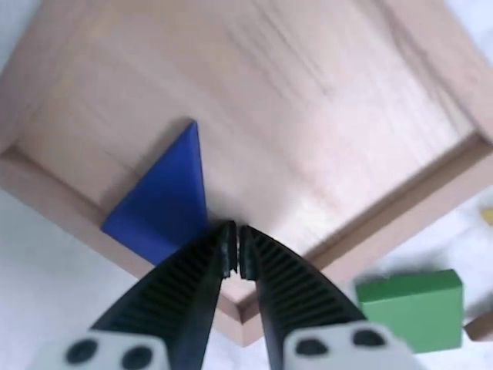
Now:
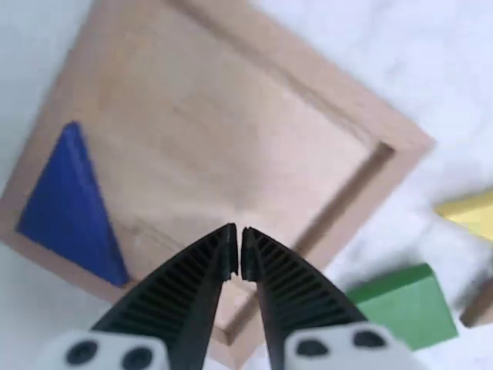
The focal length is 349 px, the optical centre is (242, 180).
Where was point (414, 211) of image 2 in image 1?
[457, 212]
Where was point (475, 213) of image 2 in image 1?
out of view
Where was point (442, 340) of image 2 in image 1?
[445, 347]
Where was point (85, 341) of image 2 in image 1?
on the gripper
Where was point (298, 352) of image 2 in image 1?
on the gripper
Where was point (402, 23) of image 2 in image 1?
out of view
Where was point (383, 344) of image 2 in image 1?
on the gripper
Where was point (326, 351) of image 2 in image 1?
on the gripper
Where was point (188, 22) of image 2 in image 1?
out of view
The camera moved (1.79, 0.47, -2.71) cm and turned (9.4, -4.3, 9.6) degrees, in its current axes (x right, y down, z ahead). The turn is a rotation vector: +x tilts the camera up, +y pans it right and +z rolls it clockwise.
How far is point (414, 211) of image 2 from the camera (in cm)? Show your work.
Match in image 1: (457, 212)
Lens distortion: small
With the camera's turn undone = (457, 212) rotated by (-9.4, 4.3, -9.6) degrees = (508, 232)
Disparity in x = 508 − 414 = 94 px
Pixels from centre = 508 − 242 = 266 px
Depth = (focal length × move right − pixels from centre × move ahead) ÷ disparity = (349 × 1.79 − 266 × (-2.71)) ÷ 94 = (624.71 − (-720.86)) ÷ 94 = 1345.57 ÷ 94 = 14.3 cm
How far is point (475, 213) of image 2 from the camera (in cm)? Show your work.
Match in image 1: out of view, so can't triangulate
Depth ≈ 13.4 cm
